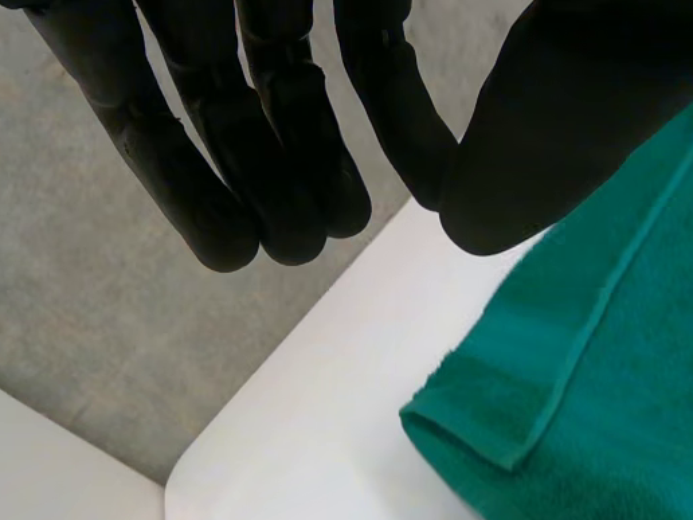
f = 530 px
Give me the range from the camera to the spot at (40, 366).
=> I'd say 61.4 centimeters.
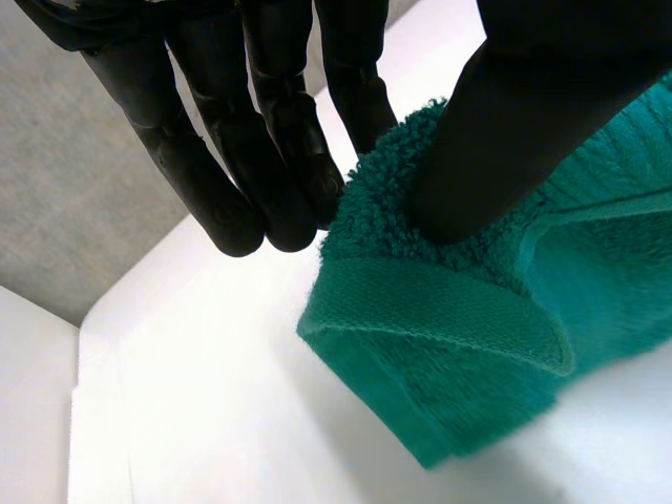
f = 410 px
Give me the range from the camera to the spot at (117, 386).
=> I'd say 43.8 centimeters.
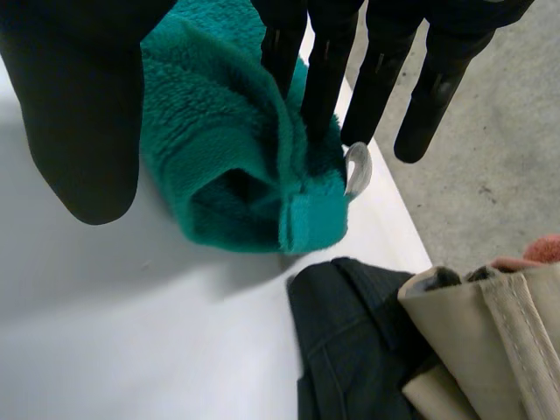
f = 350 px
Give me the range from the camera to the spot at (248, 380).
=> I'd say 14.0 centimeters.
